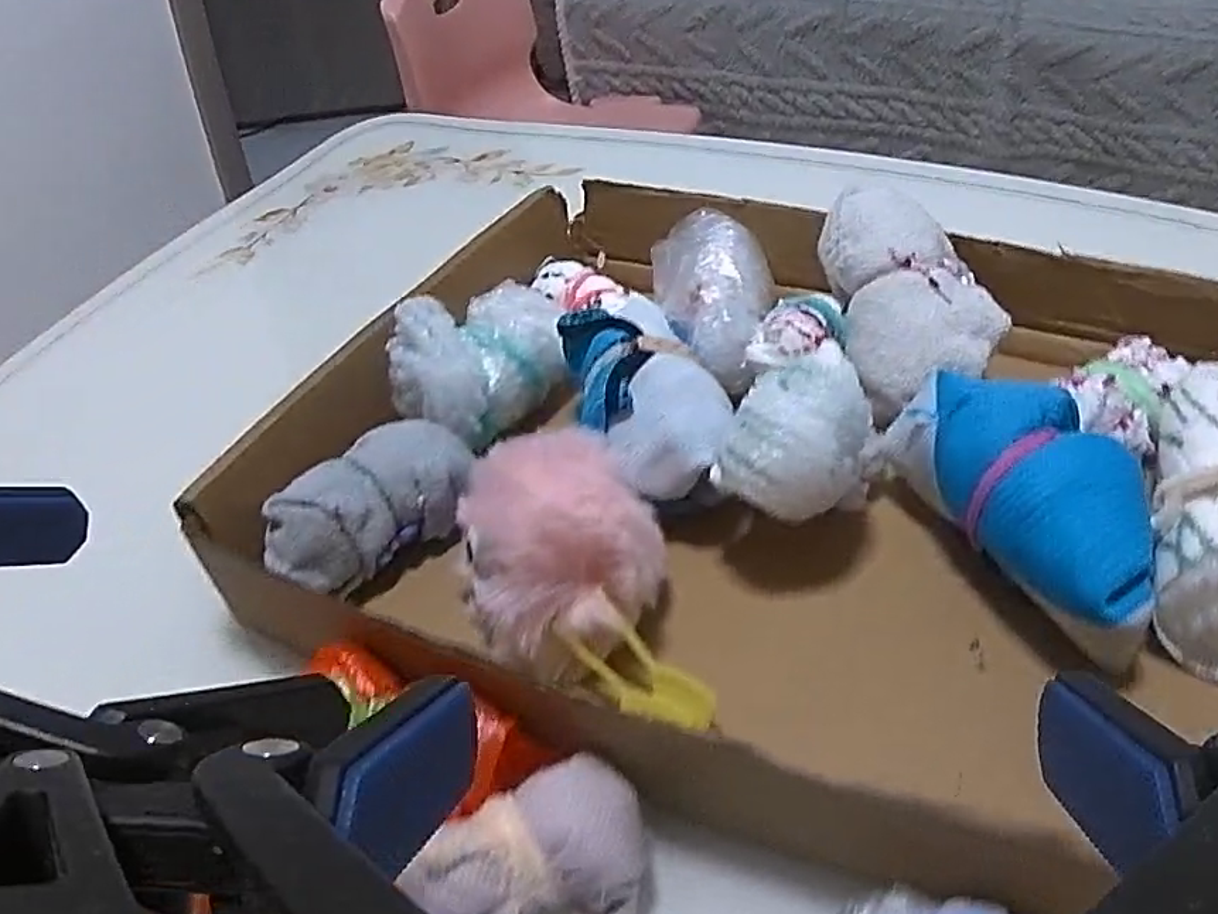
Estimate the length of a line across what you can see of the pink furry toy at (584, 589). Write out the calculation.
True span: about 5.3 cm
Edge pixels: (476, 623), (665, 564)
Span in pixels = sqrt((665 - 476)^2 + (623 - 564)^2) = 198 px
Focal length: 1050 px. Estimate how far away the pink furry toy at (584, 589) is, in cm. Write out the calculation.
Distance = focal length * true span / span in pixels = 1050 * 5.3 / 198 = 28.1 cm
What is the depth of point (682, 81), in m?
1.264
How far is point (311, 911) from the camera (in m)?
0.064
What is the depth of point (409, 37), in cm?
106.7
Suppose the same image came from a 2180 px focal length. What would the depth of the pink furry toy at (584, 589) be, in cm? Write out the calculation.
Distance = focal length * true span / span in pixels = 2180 * 5.3 / 198 = 58.4 cm
